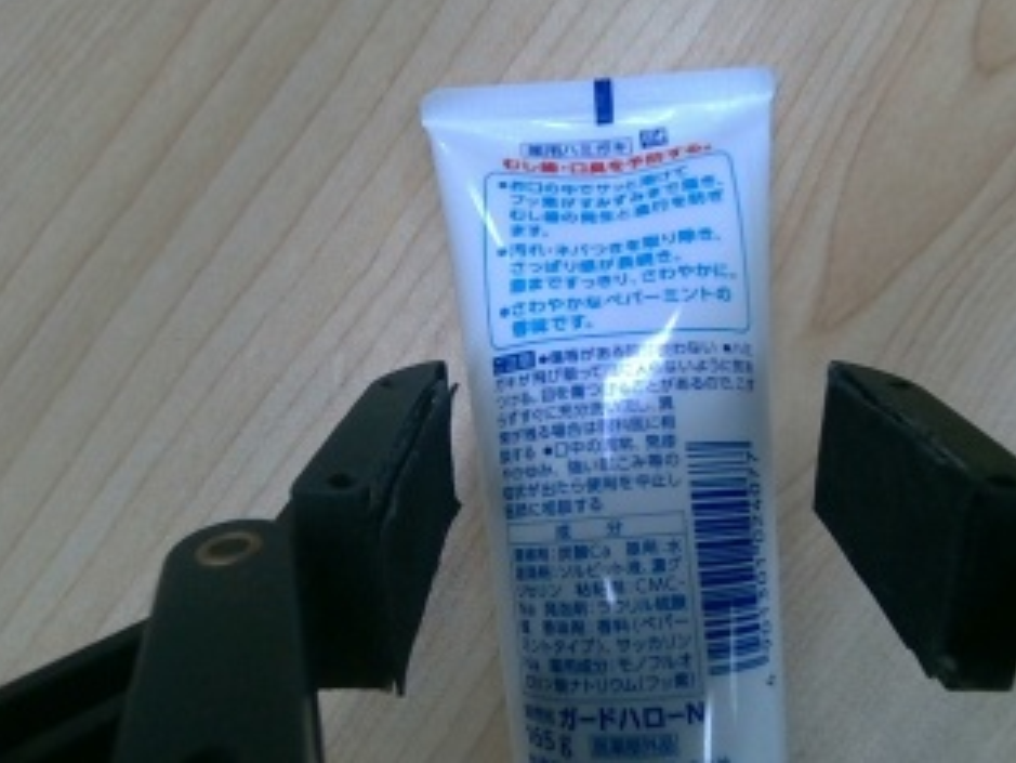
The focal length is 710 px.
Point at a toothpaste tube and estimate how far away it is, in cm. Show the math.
Position in the image: (611, 290)
Opposite edges: (475, 421), (770, 415)
Apparent size = √((770 - 475)² + (421 - 415)²) = 295 px
True size ≈ 4.4 cm
Depth = focal length × true size / apparent size = 710 × 4.4 / 295 = 10.6 cm
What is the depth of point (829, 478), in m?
0.10
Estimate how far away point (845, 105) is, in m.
0.13
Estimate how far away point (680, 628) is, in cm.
10.0
